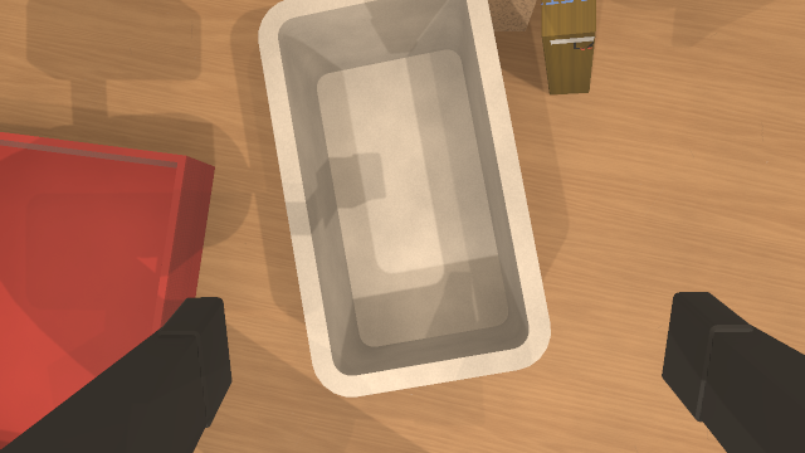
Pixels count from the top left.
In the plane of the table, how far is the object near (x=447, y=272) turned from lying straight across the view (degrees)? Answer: 80
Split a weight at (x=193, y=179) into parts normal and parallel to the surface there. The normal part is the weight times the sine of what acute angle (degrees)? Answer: 0
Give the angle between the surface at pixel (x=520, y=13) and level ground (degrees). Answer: 90
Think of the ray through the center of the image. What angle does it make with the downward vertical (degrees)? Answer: 5
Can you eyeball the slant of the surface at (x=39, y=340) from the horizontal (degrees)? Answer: 0
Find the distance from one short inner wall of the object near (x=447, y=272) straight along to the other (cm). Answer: 15
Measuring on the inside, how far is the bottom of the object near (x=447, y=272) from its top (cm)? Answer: 7
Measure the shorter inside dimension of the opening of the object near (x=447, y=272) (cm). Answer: 8
